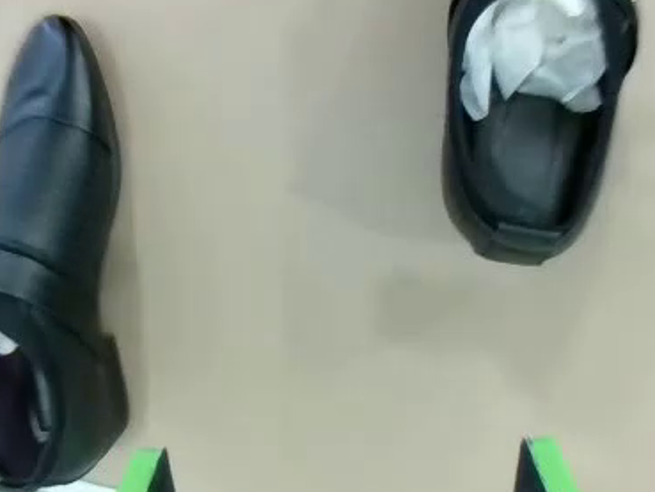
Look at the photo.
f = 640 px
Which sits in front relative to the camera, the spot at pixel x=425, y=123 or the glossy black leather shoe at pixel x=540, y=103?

glossy black leather shoe at pixel x=540, y=103

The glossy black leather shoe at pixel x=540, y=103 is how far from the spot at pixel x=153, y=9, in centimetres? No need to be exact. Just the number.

22

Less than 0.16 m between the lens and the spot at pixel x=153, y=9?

no

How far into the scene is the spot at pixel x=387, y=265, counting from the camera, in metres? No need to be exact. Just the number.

0.35

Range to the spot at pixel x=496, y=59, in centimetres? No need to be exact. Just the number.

27

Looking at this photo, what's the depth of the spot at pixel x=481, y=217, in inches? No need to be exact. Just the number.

10

